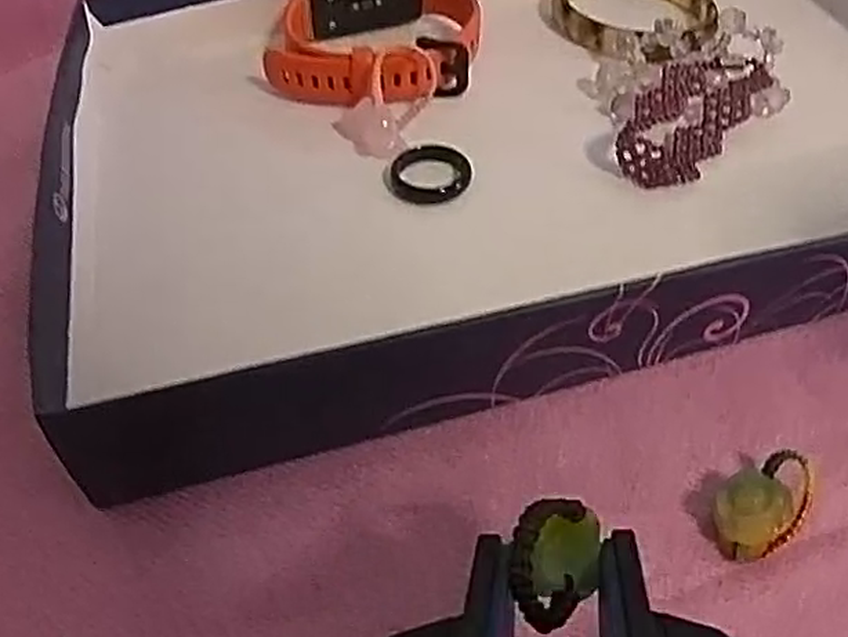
1. Is the claim 'the yellow-green pendant at (754, 510) is not on the left side of the photo' correct?
(A) yes (B) no
(A)
2. Which way does the yellow-green pendant at (754, 510) slide in the picture if it's pulled toward the green bead pendant at (555, 543), right or left?
(A) right (B) left
(B)
